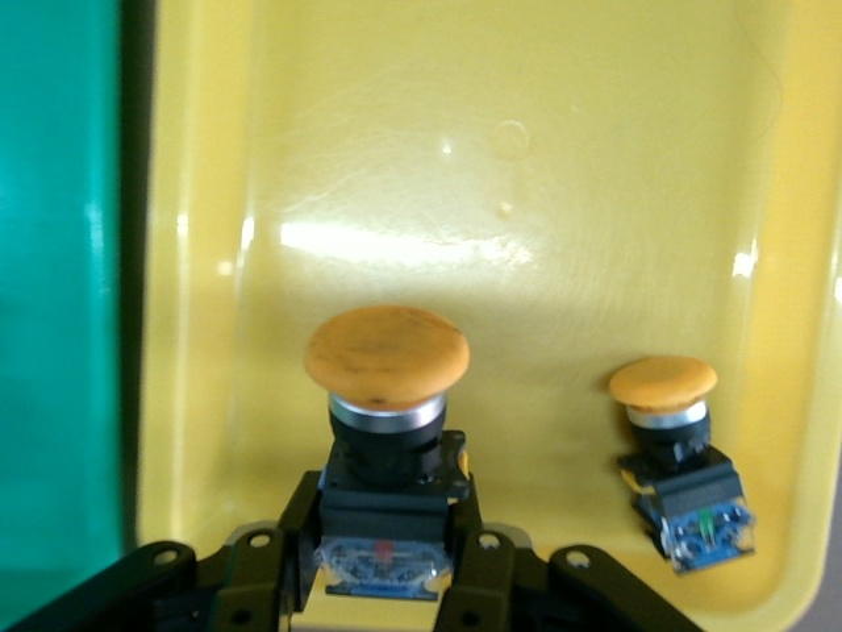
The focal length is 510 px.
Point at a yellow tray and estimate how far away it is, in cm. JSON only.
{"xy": [595, 183], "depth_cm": 21.2}
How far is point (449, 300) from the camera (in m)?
0.214
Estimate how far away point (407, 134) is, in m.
0.209
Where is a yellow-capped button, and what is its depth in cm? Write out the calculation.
Position in the image: (384, 356)
Edge pixels: (305, 358), (467, 358)
Apparent size = 467 - 305 = 162 px
Real size ≈ 4.0 cm
Depth = focal length · real size / apparent size = 510 · 4.0 / 162 = 12.6 cm
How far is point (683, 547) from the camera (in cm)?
19.9
